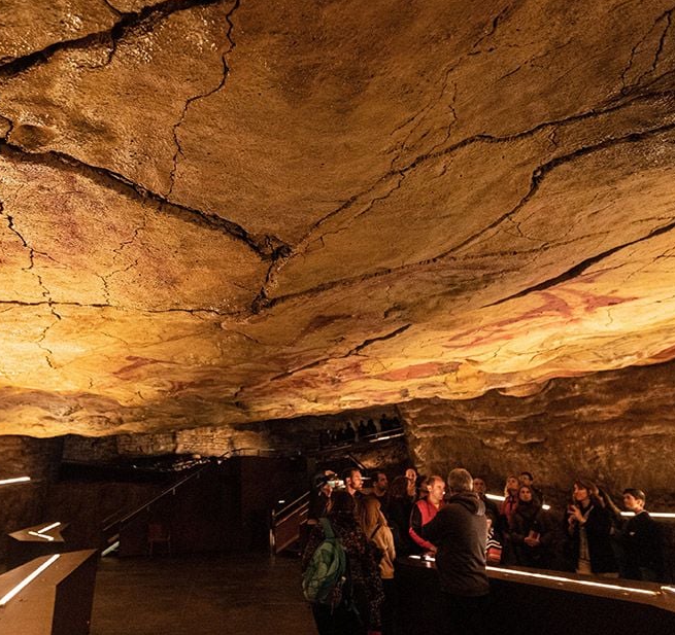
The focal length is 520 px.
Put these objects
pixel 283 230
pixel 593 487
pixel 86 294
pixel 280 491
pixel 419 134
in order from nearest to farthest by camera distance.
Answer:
pixel 419 134 → pixel 283 230 → pixel 86 294 → pixel 593 487 → pixel 280 491

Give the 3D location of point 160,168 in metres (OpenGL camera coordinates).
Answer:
(-0.66, 0.55, -1.92)

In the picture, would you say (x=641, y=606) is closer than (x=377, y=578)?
Yes

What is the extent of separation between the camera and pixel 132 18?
132cm

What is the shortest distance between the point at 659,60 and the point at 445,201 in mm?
874

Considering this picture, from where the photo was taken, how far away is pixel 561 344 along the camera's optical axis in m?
4.74

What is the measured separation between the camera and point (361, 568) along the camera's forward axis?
2963 millimetres

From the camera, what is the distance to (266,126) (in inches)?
68.7

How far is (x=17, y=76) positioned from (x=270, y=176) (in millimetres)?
871

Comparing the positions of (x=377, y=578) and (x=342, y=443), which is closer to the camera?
(x=377, y=578)

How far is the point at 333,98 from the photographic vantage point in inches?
65.1

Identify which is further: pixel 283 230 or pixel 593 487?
pixel 593 487

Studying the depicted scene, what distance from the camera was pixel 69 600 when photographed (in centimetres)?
345

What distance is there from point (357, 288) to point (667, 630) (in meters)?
2.25

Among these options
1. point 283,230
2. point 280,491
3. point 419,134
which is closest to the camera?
point 419,134

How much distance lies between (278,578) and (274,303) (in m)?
5.60

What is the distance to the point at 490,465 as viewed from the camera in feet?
22.7

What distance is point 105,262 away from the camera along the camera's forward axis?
260 cm

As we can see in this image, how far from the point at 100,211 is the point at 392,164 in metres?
1.22

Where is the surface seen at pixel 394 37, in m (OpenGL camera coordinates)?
(0.15, 0.77, -1.47)

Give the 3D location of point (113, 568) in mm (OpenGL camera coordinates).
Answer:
(-3601, -4050, -7997)

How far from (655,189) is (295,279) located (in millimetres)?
1780

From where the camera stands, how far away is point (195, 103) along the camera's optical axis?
1.61 m
